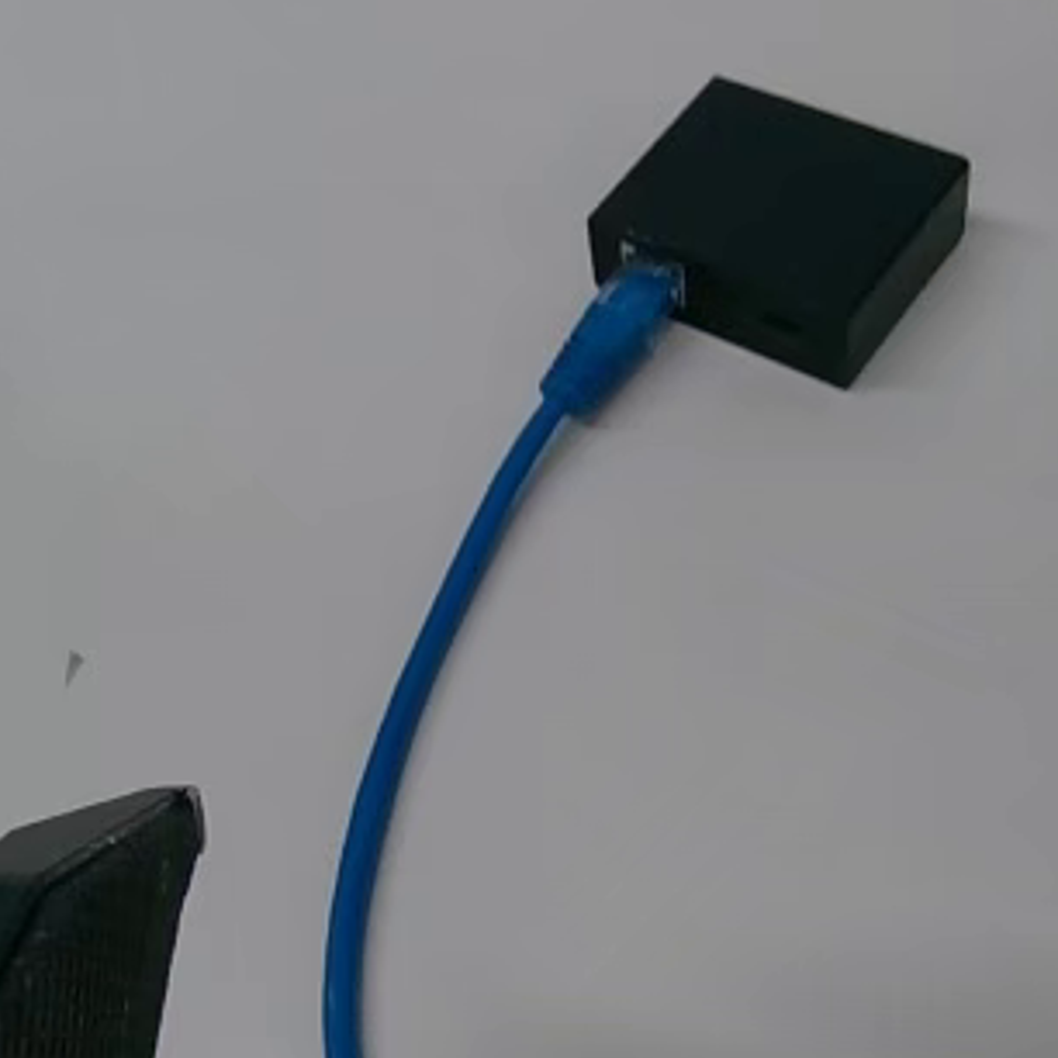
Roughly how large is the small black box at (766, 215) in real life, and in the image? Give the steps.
Actual size ≈ 6.1 cm
Edge pixels: (641, 162), (924, 282)
Apparent size = √((924 − 641)² + (282 − 162)²) = 307 px
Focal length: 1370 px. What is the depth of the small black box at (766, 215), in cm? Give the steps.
Depth = focal length × actual size / apparent size = 1370 × 6.1 / 307 = 27.2 cm
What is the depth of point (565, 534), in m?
0.256
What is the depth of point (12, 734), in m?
0.252
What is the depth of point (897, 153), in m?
0.262
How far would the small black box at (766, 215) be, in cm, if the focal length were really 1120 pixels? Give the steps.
Depth = focal length × actual size / apparent size = 1120 × 6.1 / 307 = 22.3 cm
